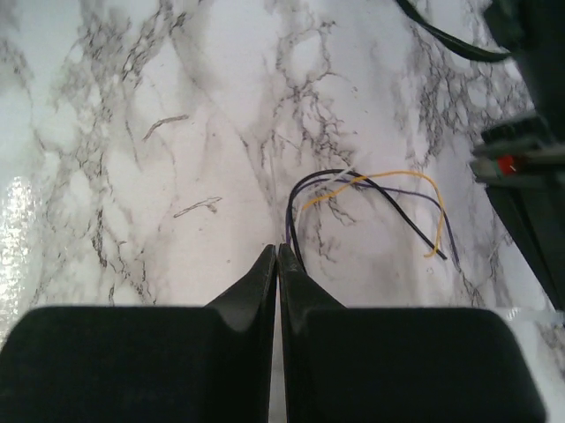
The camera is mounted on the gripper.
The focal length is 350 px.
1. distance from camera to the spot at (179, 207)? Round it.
~19 centimetres.
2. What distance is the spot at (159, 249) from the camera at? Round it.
~18 centimetres.
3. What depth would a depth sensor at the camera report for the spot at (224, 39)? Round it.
~24 centimetres.
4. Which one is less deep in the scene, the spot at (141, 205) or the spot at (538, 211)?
The spot at (538, 211).
